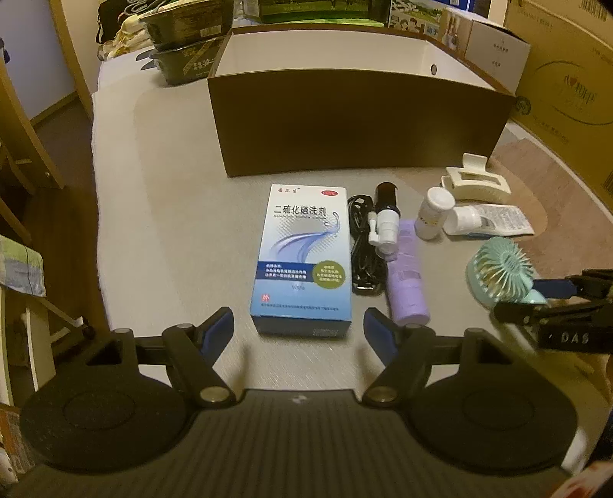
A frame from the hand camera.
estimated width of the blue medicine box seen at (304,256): 6 cm
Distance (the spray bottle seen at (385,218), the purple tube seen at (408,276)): 5 cm
